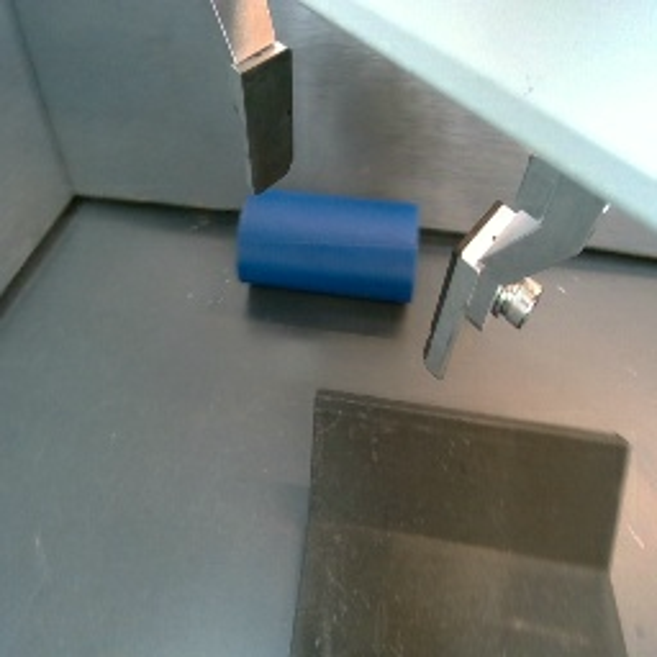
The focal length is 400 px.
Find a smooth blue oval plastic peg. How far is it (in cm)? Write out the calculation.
Location: (314, 242)
Edges: (241, 237), (417, 253)
Size in the image = √((417 - 241)² + (253 - 237)²) = 177 px
True size ≈ 9.7 cm
Distance from the camera = focal length · true size / size in the image = 400 · 9.7 / 177 = 21.9 cm
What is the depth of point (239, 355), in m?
0.223
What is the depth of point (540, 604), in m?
0.150
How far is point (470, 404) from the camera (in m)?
0.203
